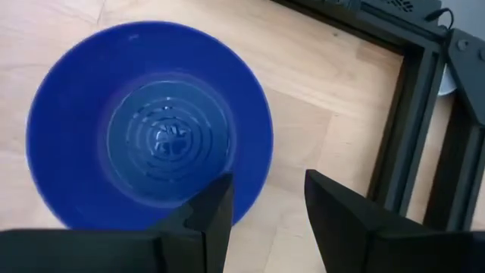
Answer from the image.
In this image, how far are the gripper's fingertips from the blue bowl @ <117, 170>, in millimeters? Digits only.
96
